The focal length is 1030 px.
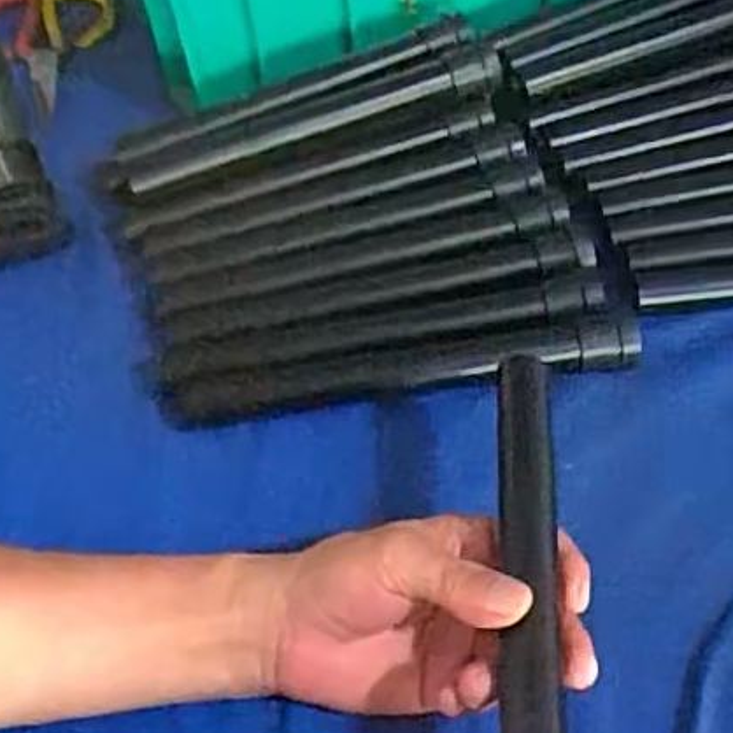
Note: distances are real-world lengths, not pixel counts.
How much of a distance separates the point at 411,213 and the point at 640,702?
329mm

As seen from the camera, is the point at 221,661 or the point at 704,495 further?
the point at 704,495

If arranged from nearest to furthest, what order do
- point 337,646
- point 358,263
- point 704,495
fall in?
point 337,646, point 704,495, point 358,263

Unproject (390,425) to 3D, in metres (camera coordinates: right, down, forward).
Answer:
(0.014, 0.032, 0.562)

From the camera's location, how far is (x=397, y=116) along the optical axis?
66.3 centimetres

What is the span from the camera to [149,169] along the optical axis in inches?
25.97

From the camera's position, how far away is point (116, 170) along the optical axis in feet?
2.203

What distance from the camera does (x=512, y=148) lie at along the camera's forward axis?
2.169 ft

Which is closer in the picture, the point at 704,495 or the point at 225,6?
the point at 704,495

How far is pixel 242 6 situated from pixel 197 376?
9.57 inches

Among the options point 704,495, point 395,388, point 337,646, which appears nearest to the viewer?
point 337,646

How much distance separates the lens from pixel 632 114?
68.6cm

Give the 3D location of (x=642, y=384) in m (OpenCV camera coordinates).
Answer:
(0.151, 0.010, 0.546)

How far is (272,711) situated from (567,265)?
29.9 cm

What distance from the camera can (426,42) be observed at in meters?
0.685

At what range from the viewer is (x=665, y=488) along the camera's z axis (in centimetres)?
49.2

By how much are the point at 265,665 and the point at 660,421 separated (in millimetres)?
240

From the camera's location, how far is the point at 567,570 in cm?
40.2

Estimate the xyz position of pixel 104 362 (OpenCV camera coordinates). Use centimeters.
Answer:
(-14.1, -0.1, 60.5)

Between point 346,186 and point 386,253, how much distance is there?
0.057 metres

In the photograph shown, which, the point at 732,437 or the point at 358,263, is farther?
the point at 358,263

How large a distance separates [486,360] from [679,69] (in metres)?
0.298

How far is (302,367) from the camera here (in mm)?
572
